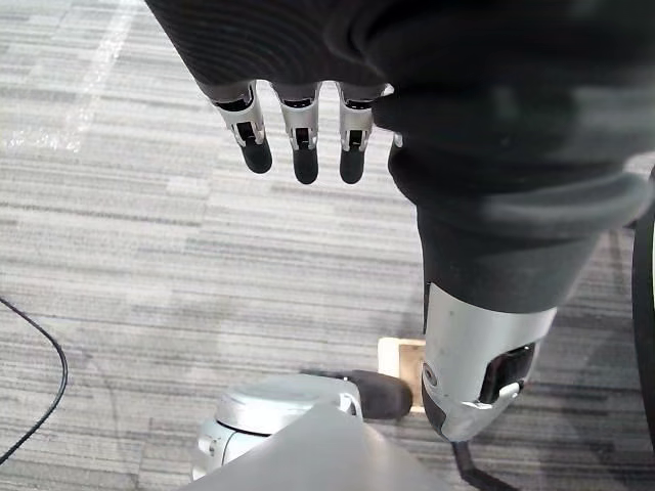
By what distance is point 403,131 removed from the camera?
64 millimetres

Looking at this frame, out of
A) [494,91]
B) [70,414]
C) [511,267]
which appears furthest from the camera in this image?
[70,414]

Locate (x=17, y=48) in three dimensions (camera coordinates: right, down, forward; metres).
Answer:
(-0.750, -0.488, 0.705)

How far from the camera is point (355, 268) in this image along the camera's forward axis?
0.569m

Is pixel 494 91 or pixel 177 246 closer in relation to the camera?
pixel 494 91

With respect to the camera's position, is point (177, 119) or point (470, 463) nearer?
point (470, 463)

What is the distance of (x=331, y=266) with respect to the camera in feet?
1.862

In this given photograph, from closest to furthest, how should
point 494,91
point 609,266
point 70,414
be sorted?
1. point 494,91
2. point 70,414
3. point 609,266

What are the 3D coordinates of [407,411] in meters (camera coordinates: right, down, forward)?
(0.114, 0.248, 0.492)

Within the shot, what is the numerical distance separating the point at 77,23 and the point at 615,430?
1.414 metres

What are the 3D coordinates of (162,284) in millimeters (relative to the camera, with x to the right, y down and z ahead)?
(-305, 51, 542)

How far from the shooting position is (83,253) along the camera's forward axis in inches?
21.78

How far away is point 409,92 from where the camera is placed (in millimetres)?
59

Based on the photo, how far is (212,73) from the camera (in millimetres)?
90

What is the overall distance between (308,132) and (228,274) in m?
0.432

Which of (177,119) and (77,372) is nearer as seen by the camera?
(77,372)

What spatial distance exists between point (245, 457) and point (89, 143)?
0.733 metres

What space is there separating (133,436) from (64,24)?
950 mm

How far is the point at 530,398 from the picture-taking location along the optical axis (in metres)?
0.517

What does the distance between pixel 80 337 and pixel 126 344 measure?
78 mm

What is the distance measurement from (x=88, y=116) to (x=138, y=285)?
0.404m

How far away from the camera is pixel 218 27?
0.070m

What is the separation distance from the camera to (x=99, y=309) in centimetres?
52.4
